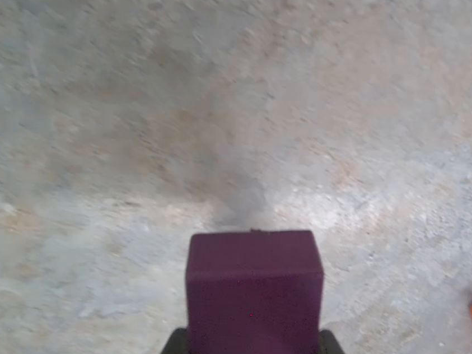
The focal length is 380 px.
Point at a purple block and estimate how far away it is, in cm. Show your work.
Position in the image: (256, 276)
Edge pixels: (188, 340), (317, 340)
Span in the image = 317 - 188 = 129 px
Real span ~ 2.7 cm
Depth = focal length * real span / span in the image = 380 * 2.7 / 129 = 8.0 cm
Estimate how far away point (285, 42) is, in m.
0.115
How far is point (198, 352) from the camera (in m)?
0.078
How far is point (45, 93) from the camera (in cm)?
11.5
